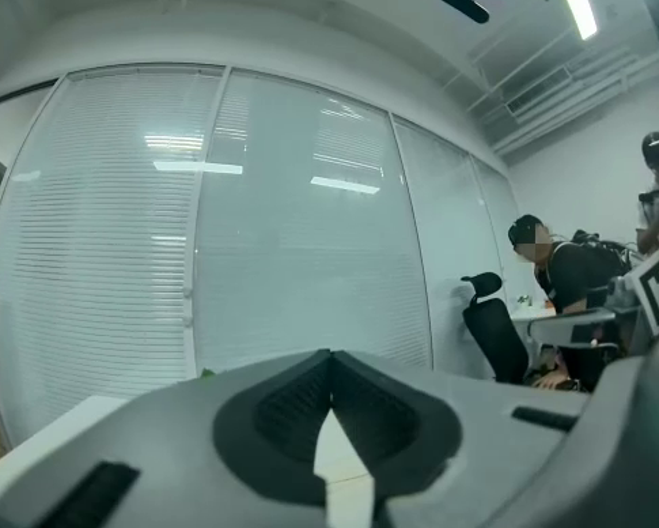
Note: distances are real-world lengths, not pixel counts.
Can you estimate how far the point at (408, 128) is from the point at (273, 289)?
1.473 m
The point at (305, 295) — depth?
0.782 m
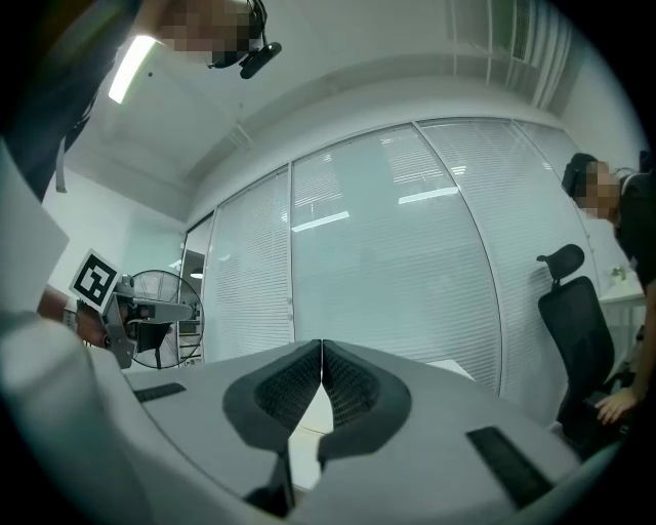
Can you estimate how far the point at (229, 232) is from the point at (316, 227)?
0.954 m
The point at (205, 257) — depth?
1.381 m
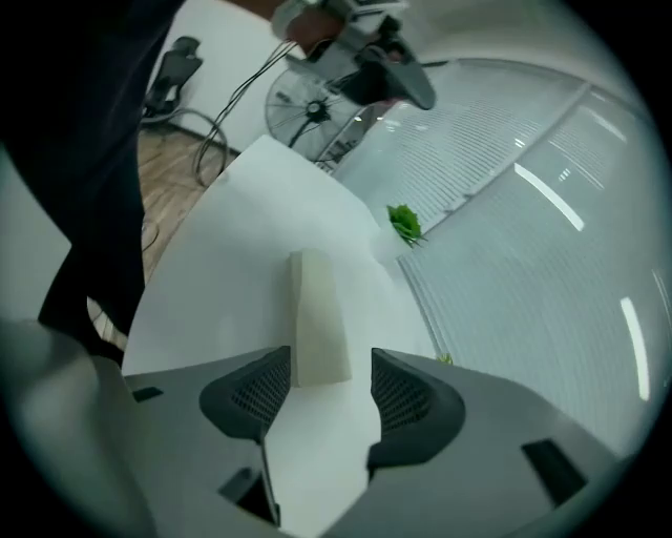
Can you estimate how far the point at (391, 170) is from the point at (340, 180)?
0.523 m
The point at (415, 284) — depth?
0.544 m
